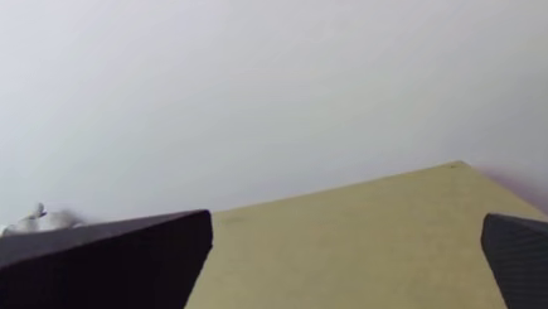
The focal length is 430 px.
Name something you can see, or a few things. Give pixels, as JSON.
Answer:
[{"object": "t-shirt", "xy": [35, 220]}]

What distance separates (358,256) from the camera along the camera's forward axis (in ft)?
1.28

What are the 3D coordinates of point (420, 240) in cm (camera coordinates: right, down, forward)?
(13.6, 8.3, 38.9)

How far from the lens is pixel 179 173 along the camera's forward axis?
60.1 cm

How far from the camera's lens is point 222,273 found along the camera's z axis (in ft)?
1.36

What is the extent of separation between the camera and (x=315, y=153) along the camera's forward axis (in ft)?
1.98

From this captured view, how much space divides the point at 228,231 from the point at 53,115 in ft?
1.02

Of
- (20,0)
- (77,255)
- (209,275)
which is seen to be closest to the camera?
(77,255)

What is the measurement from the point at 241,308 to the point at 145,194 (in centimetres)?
30.8

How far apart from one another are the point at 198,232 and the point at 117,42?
51.9 cm

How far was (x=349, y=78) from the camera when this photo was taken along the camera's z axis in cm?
58.0

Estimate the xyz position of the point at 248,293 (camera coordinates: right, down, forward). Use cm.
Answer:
(-2.5, 12.3, 37.1)

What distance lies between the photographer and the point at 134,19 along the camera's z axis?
54.8 cm

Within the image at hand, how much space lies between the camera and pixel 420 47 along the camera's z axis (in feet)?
1.88

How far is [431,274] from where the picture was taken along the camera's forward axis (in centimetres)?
33.2

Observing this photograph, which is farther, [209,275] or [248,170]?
[248,170]

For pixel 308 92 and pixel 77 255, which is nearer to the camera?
pixel 77 255

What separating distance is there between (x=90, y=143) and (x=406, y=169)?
1.514ft
